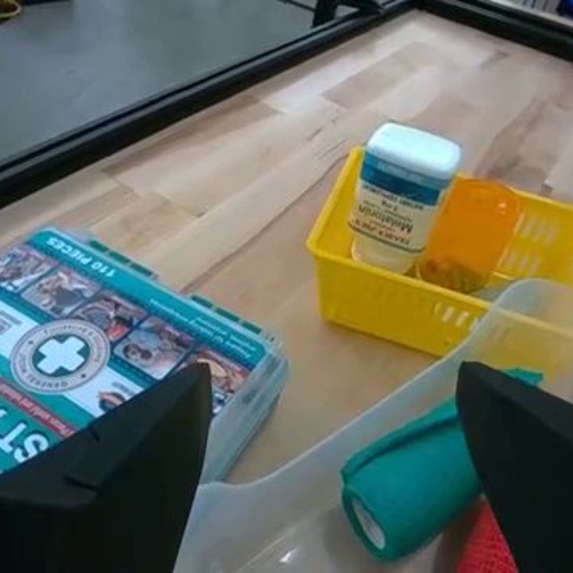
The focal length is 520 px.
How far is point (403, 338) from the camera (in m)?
0.279
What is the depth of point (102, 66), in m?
2.263
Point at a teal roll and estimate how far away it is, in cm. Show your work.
Position in the image: (411, 486)
Edges: (387, 435), (442, 530)
Apparent size = √((442 − 387)² + (530 − 435)²) = 110 px
Physical size ≈ 4.2 cm
Depth = focal length × physical size / apparent size = 520 × 4.2 / 110 = 19.9 cm
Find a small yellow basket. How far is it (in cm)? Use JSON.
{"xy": [376, 301], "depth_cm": 26.2}
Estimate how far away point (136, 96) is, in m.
2.114
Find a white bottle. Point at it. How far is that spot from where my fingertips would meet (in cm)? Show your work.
Where the fingertips would meet: pixel (338, 381), depth ≈ 11.0 cm
White bottle: pixel (411, 159), depth ≈ 26.3 cm
Forward = object depth − fingertip depth = 26.3 − 11.0 = 15.3 cm
Right of the fingertips ≈ 5.1 cm
Down from the fingertips ≈ -8.6 cm
Distance = √(forward² + right² + down²) = √(15.3² + 5.1² + (-8.6)²) = 18.3 cm
